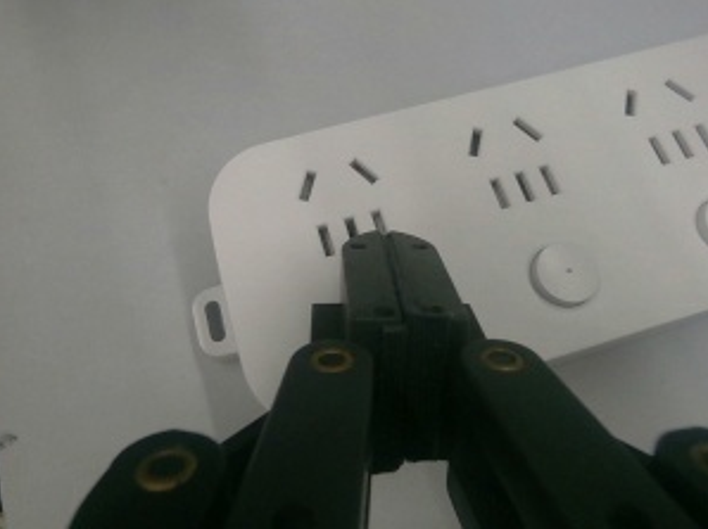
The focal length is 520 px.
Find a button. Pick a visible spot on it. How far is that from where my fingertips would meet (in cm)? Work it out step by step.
Where the fingertips would meet: pixel (368, 274), depth: about 11.2 cm
Button: pixel (564, 273), depth: about 11.3 cm
Ahead = object depth - fingertip depth = 11.3 - 11.2 = 0.1 cm
Right of the fingertips: about 4.3 cm
Down from the fingertips: about 0.0 cm
Distance = sqrt(ahead^2 + right^2 + down^2) = sqrt(0.1^2 + 4.3^2 + 0.0^2) = 4.3 cm
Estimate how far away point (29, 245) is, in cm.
14.9
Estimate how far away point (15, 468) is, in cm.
12.9
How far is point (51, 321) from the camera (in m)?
0.141
